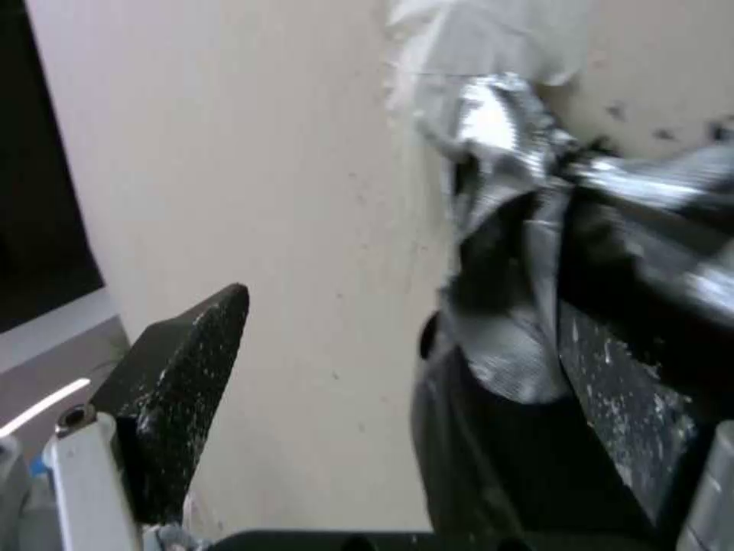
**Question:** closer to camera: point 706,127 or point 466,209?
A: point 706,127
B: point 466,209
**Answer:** A: point 706,127

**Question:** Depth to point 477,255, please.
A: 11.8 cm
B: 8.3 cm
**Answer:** A: 11.8 cm

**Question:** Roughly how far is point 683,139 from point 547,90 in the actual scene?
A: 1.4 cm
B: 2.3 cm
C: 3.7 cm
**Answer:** C: 3.7 cm

